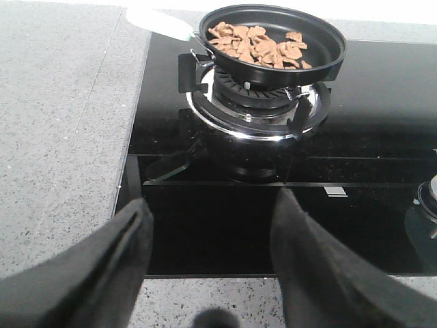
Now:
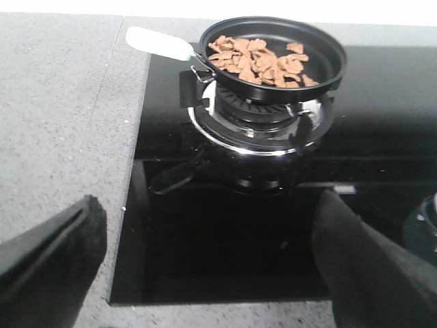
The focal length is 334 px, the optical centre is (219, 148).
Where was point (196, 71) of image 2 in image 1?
[195, 55]
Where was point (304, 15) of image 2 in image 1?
hidden
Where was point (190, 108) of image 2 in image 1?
[188, 94]
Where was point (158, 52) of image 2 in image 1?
[158, 31]
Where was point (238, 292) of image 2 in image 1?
[234, 268]
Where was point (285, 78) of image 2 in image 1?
[284, 63]
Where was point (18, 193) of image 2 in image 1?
[12, 169]
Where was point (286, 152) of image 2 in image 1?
[283, 137]
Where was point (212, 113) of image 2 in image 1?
[210, 99]
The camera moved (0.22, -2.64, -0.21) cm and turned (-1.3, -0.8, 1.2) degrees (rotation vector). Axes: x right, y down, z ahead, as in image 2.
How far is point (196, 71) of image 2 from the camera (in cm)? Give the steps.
Match in image 1: (195, 55)
Lens distortion: small
With the camera's turn undone = (195, 55) rotated by (1.3, 0.8, -1.2) degrees = (198, 47)
Disparity in y = 47 - 71 = -24 px
Pixels from centre = 47 - 148 = -101 px
Depth = (focal length · move down - pixels from centre · move ahead) / disparity = (334 · (-2.64) - (-101) · (-0.21)) / (-24) = (-881.76 - 21.21) / (-24) = -902.97 / (-24) = 37.6 cm
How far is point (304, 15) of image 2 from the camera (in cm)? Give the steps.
Match in image 1: hidden, so can't triangulate
Depth by eye ≈ 64.7 cm
